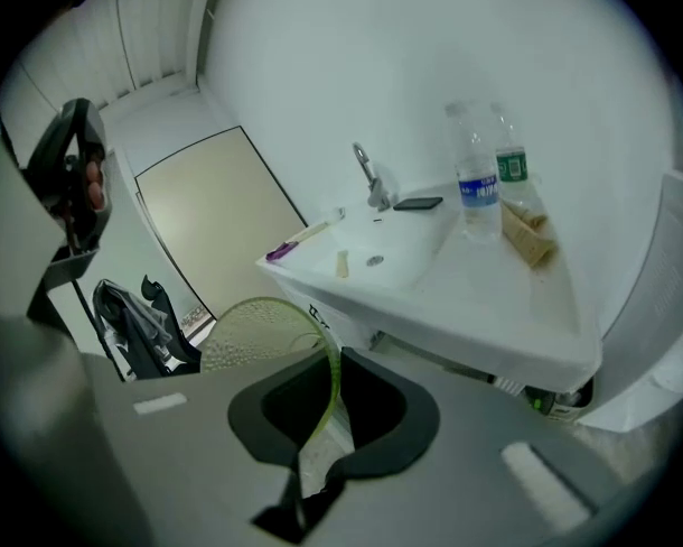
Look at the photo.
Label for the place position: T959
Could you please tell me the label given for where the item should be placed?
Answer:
The label for the place position is T959.
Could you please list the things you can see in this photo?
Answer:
I can see a white sink with a tap, two plastic bottles, a dark flat object, a brown cloth-like item, a pale-green translucent disc held in a gripper, and a door.
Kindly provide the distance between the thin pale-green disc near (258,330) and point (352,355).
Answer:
Roughly 8.2cm.
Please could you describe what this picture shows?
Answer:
A gripper holds a thin, pale-green translucent item in front of a white washbasin in a white-walled room, with some everyday items resting on the counter.
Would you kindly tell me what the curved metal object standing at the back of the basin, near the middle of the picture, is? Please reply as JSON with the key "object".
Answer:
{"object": "tap"}
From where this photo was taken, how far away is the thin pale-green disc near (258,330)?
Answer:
Roughly 12.8cm.
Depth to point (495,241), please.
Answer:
Roughly 21.5cm.
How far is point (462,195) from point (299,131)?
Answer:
Roughly 83.9cm.
